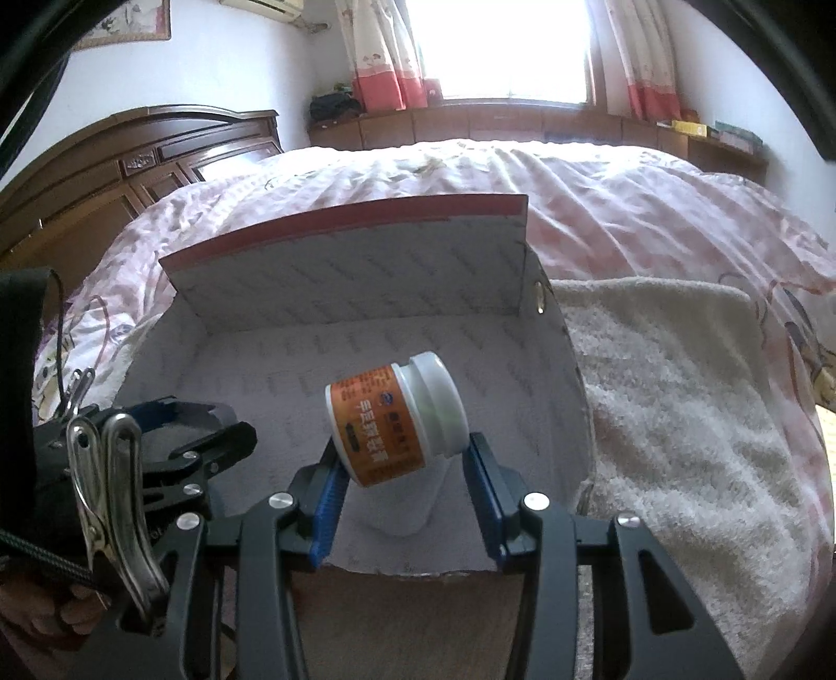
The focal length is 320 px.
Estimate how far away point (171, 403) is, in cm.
16.5
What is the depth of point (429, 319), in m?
0.22
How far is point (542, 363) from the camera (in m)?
0.16
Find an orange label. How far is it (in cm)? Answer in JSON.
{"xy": [375, 426], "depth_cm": 9.6}
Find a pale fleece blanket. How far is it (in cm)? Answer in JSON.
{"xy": [660, 388], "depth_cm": 15.0}
